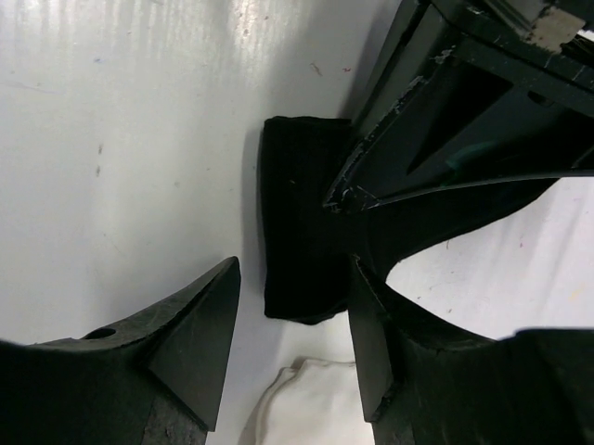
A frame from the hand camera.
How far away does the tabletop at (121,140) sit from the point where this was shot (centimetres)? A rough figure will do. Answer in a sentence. The estimated depth of the tabletop at (121,140) from the camera is 13cm.
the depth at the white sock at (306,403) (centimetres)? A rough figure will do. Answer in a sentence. From the viewpoint of this photo, the white sock at (306,403) is 20cm away.
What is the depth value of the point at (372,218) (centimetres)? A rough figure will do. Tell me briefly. The scene depth at the point at (372,218) is 17cm.
